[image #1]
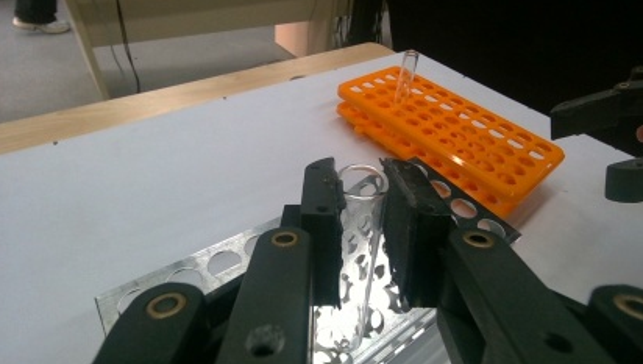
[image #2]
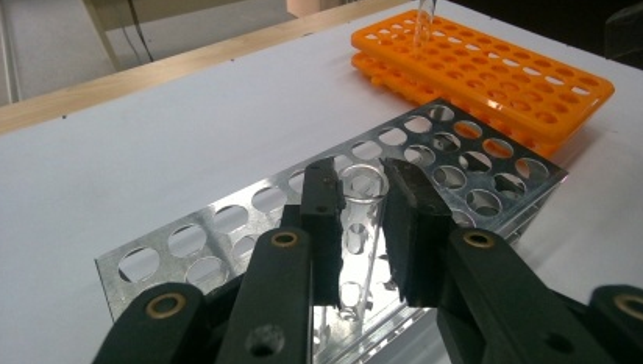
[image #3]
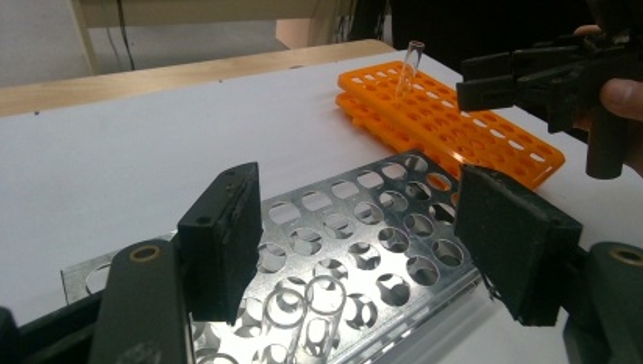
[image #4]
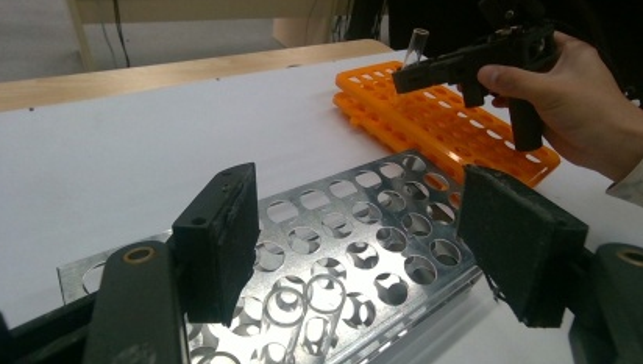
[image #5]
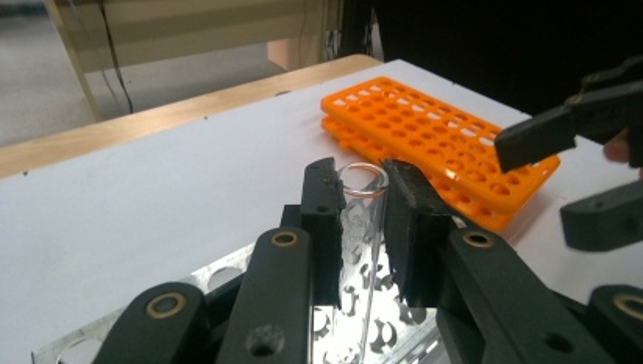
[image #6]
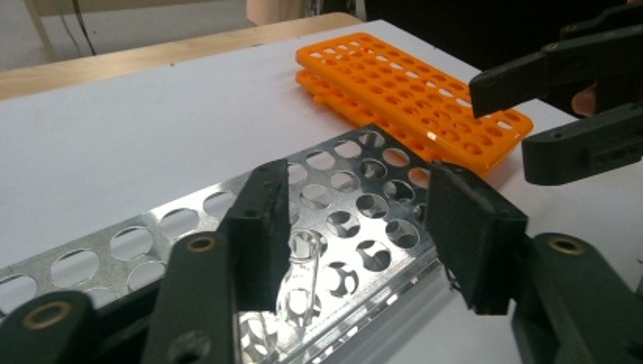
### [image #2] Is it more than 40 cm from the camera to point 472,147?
no

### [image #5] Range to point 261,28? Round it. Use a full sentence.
From the lens, point 261,28 is about 160 cm away.

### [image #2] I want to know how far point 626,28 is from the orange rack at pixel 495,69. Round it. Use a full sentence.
Point 626,28 and the orange rack at pixel 495,69 sit about 16 cm from each other.

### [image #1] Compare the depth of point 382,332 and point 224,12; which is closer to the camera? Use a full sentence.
Weighing point 382,332 against point 224,12 for camera distance, the nearer is point 382,332.

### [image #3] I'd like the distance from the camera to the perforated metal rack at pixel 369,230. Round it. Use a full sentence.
The z-distance from the camera to the perforated metal rack at pixel 369,230 is 20 cm.

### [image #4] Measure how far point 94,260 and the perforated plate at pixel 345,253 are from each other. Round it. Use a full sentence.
The distance separating point 94,260 and the perforated plate at pixel 345,253 is roughly 12 cm.

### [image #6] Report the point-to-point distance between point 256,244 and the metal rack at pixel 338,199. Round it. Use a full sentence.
The vector from point 256,244 to the metal rack at pixel 338,199 has a length of 12 cm.

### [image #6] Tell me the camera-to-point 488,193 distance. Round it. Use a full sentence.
The z-distance from the camera to point 488,193 is 9 cm.

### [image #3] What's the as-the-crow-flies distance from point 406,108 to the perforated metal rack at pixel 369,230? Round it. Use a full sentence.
Point 406,108 and the perforated metal rack at pixel 369,230 are 21 cm apart.

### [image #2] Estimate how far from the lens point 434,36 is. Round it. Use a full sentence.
From the lens, point 434,36 is about 38 cm away.

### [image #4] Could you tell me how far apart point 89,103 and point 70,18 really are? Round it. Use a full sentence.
The segment joining point 89,103 and point 70,18 has a length of 127 cm.

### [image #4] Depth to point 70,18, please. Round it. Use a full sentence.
Point 70,18 is at a depth of 128 cm.

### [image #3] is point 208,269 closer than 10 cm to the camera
yes

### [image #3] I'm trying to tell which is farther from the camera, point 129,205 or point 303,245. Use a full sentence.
Measured from the camera, the farther of point 129,205 and point 303,245 is point 129,205.

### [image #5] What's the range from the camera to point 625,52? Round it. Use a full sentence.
The range from the camera to point 625,52 is 77 cm.

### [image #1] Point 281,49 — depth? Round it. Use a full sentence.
Point 281,49 has a depth from the camera of 227 cm.

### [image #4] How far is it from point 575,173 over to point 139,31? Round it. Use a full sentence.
The straight-line distance between point 575,173 and point 139,31 is 232 cm.

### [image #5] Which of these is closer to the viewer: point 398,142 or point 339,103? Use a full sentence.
Between point 398,142 and point 339,103, the one closer to the camera is point 398,142.

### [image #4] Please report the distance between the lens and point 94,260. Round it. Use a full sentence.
The range from the camera to point 94,260 is 16 cm.

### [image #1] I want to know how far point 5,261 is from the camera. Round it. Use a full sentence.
The distance between the lens and point 5,261 is 26 cm.

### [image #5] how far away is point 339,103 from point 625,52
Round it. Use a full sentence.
A straight line from point 625,52 to point 339,103 would be 80 cm long.

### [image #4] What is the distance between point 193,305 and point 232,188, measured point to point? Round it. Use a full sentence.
The Euclidean distance from point 193,305 to point 232,188 measures 3 cm.

